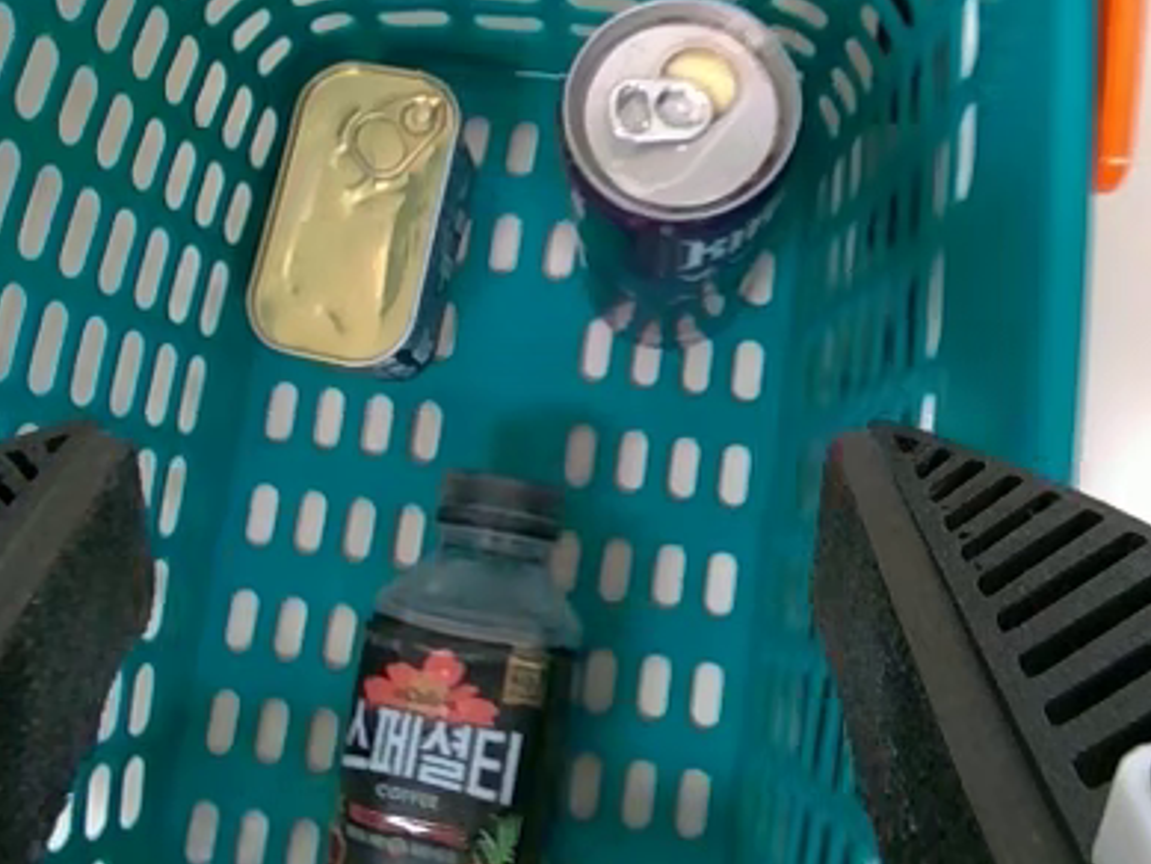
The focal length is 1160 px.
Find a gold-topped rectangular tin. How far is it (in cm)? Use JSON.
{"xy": [338, 217], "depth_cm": 38.0}
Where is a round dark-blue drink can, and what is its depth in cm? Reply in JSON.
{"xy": [679, 146], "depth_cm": 26.7}
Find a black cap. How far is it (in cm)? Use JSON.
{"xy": [501, 507], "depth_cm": 35.1}
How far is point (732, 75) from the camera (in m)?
0.269
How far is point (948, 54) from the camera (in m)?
0.274
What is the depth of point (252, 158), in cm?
41.2
